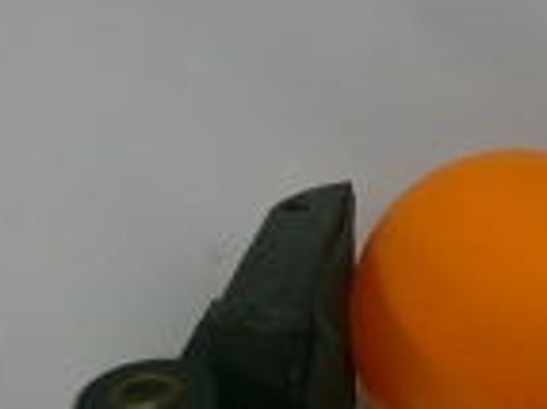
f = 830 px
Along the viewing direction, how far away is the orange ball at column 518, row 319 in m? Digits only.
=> 0.070
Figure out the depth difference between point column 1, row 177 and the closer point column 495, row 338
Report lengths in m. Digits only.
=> 0.063
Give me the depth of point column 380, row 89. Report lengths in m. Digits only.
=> 0.131
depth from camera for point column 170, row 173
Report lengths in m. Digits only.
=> 0.130
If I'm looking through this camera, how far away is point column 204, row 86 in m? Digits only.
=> 0.135
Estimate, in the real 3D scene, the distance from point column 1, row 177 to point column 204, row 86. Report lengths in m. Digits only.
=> 0.032
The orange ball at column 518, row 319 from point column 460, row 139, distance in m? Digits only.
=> 0.060
